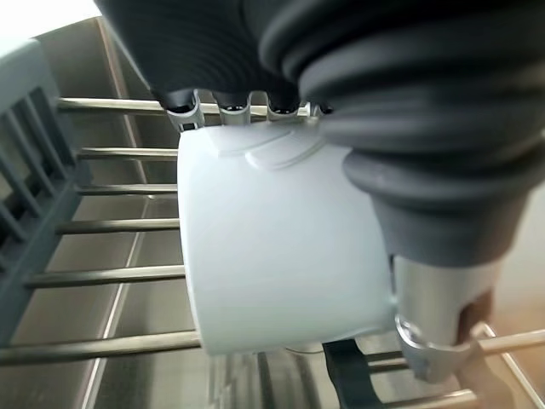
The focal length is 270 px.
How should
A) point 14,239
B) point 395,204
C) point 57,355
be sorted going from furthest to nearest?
1. point 14,239
2. point 57,355
3. point 395,204

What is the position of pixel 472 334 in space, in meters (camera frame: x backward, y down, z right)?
(-0.081, 0.036, 0.060)

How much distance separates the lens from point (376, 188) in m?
0.065

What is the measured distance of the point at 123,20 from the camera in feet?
0.204

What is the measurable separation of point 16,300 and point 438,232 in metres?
0.167

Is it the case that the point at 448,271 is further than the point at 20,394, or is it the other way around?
the point at 20,394

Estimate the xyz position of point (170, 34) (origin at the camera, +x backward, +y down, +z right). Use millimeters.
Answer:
(-65, -46, -27)

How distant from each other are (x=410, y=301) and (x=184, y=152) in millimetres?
84

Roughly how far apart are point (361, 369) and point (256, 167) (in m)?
0.080

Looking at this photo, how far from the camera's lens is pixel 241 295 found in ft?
0.242

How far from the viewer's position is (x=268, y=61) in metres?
0.063

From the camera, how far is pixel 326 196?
0.243ft

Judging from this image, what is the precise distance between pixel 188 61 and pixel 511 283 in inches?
4.54

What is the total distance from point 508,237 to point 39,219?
19.9 cm

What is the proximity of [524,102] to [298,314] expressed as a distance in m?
0.068

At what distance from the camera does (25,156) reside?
13.7 cm

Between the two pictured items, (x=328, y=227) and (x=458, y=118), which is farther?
(x=328, y=227)

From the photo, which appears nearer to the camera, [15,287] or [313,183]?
[313,183]

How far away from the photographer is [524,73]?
42mm

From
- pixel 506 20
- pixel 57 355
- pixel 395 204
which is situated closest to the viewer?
pixel 506 20

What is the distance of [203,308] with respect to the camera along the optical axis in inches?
2.87

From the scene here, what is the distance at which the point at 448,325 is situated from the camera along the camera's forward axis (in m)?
0.077

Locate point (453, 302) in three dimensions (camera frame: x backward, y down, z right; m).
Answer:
(-0.072, 0.023, 0.048)
